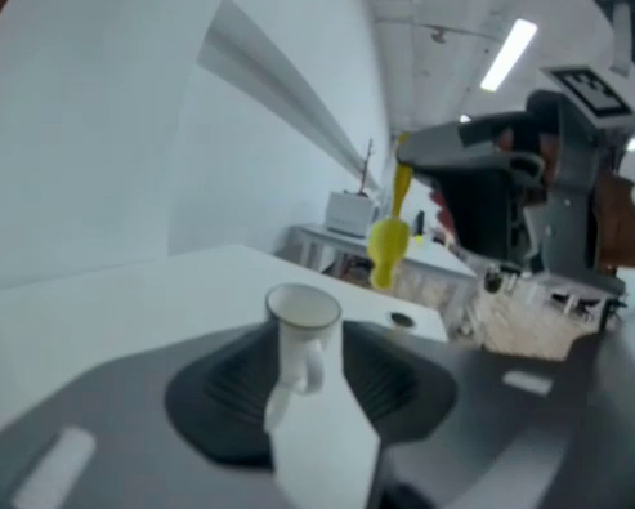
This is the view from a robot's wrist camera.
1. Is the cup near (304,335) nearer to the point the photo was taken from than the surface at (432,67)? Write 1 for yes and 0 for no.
1
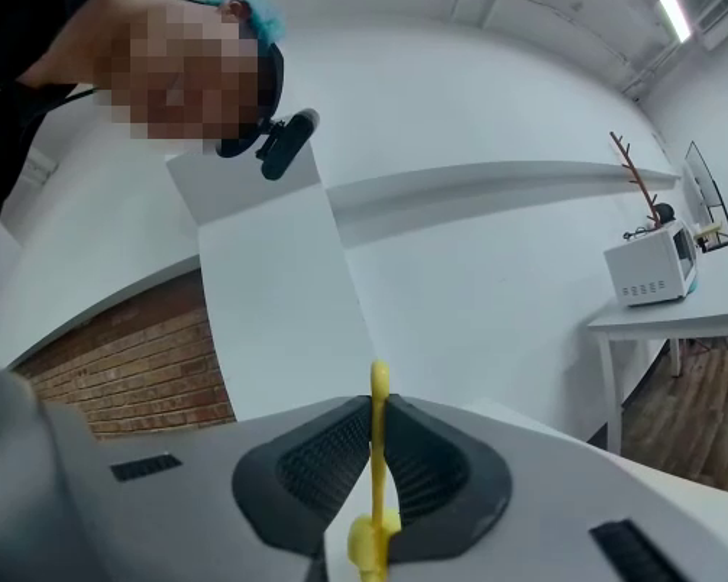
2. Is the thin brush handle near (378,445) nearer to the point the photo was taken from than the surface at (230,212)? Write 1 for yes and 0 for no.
1
